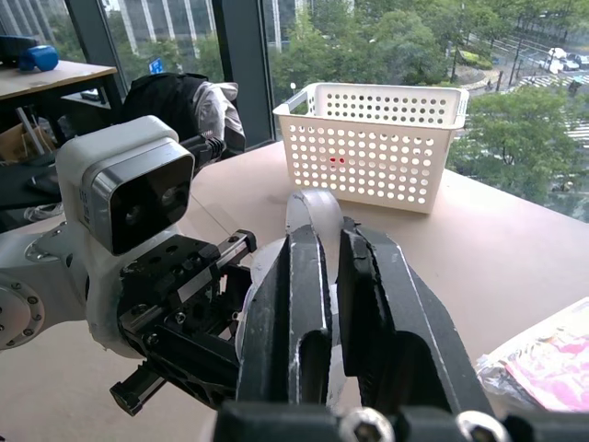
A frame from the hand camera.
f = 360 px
The spot at (269, 301) lies at roughly 6.7 cm from the camera.
The spot at (128, 260) lies at roughly 17.9 cm from the camera.
The z-distance from the camera to the spot at (443, 108) is 56.9 cm.
Going straight from the spot at (443, 108) to the spot at (38, 332) covers 58.3 cm.
In camera coordinates, the spot at (38, 332) has a depth of 22.5 cm.
The spot at (239, 165) lies at roughly 68.3 cm from the camera.
